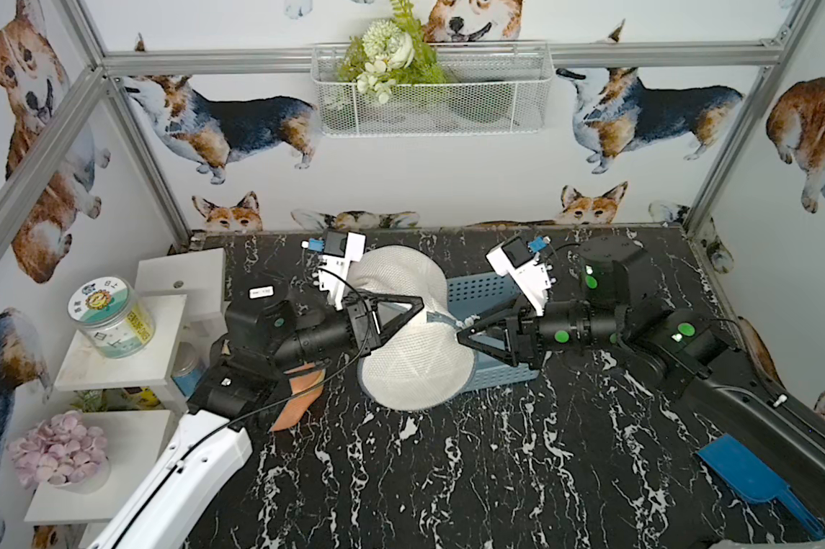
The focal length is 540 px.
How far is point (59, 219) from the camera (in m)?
0.837
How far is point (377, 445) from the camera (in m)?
0.916
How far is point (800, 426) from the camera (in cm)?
45.7
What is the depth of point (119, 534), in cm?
43.2
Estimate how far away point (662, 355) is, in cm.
51.5
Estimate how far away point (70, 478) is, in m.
0.639
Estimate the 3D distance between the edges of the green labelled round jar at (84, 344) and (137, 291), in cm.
9.9
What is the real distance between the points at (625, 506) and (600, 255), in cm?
50.7
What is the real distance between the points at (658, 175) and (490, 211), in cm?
37.2
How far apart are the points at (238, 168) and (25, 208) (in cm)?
46.2
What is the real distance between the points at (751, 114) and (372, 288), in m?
0.855
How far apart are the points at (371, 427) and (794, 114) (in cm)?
93.4
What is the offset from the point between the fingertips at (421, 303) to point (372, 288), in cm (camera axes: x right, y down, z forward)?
-5.9, -1.8, -1.5
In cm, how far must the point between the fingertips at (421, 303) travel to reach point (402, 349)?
6.5
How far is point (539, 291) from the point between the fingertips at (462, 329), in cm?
11.1
